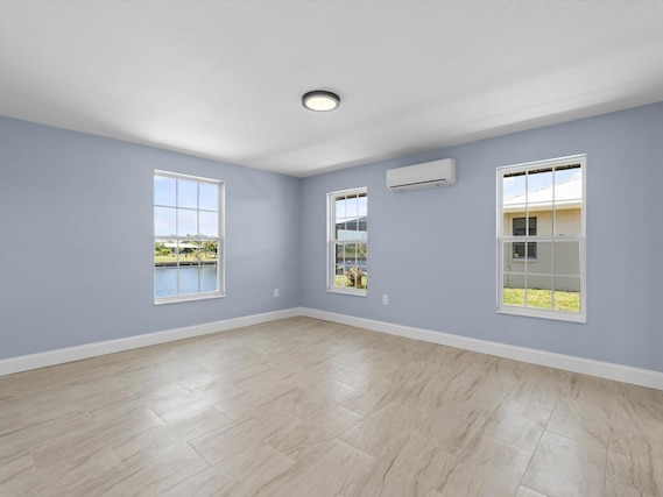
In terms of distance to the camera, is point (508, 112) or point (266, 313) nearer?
point (508, 112)

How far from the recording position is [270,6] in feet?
6.20

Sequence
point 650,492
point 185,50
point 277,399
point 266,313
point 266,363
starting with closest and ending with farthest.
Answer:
point 650,492
point 185,50
point 277,399
point 266,363
point 266,313

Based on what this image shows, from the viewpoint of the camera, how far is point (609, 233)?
312 centimetres

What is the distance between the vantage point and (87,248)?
3968 mm

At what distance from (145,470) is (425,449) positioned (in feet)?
5.39

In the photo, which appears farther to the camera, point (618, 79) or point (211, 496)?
point (618, 79)

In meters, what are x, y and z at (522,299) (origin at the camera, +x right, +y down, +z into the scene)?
(2.15, 0.58, 3.75)

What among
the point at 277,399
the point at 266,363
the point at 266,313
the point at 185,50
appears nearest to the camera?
the point at 185,50

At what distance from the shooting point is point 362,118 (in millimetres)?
3412

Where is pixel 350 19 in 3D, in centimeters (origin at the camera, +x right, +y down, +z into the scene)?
(11, -133, 198)

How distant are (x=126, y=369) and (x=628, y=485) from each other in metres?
4.07

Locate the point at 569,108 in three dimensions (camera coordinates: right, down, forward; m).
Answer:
(2.21, -1.30, 3.07)

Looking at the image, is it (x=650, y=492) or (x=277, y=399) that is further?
(x=277, y=399)

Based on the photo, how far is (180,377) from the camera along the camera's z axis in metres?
3.30

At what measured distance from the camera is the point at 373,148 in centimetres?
441

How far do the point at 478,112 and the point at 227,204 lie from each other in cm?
366

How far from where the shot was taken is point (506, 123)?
348cm

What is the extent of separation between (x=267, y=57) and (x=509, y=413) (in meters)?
3.13

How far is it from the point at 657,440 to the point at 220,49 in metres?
3.85

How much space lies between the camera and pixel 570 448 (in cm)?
209

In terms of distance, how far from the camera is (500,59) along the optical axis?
2.35 m

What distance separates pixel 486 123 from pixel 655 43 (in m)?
1.46
